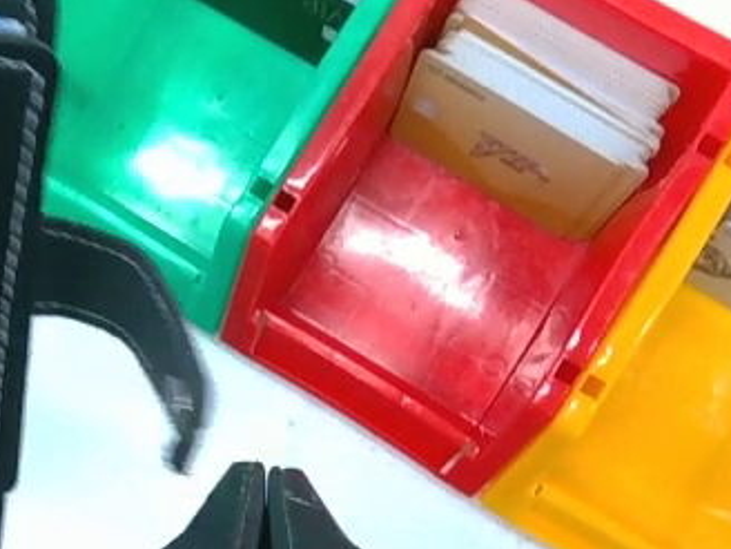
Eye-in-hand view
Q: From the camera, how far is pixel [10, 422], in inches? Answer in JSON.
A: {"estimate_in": 5.7}
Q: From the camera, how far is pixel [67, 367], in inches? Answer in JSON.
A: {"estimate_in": 15.1}
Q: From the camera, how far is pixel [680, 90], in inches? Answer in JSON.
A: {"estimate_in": 13.2}
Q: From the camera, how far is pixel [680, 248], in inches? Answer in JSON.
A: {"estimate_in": 11.9}
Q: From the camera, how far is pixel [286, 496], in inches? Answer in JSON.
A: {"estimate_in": 4.6}
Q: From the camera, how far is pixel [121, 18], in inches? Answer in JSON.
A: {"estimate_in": 14.9}
